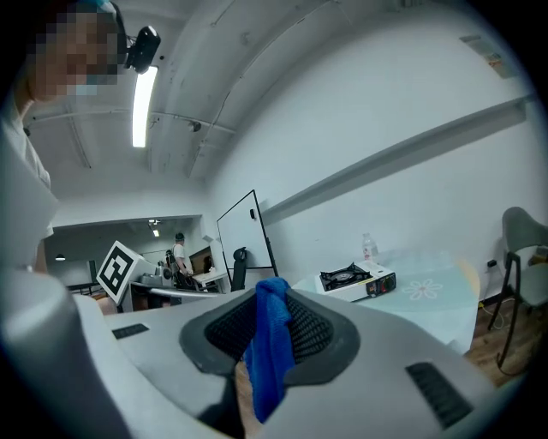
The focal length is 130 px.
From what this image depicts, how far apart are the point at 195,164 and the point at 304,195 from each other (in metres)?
2.436

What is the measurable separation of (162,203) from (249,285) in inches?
94.07

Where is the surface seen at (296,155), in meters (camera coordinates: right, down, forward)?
(0.229, -0.663, 1.169)

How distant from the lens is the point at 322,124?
37.43 inches

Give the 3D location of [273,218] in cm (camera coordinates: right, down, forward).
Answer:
(0.2, -6.3, 164.6)

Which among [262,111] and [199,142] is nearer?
[262,111]

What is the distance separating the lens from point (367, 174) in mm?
885

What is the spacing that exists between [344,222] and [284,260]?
0.853 metres

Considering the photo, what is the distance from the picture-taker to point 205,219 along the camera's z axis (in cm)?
268.0

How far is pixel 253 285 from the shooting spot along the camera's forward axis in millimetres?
2098

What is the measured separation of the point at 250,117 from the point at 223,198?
1411mm

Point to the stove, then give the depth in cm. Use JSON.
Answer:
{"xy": [358, 279], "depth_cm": 45.3}

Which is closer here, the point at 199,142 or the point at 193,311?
the point at 193,311

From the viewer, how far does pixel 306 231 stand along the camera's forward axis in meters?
1.337

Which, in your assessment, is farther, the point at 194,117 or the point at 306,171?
the point at 194,117

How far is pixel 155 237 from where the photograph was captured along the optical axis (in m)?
3.830

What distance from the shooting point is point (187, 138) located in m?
1.829

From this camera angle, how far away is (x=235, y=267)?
1.480 meters

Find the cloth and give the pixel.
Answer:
(271, 346)
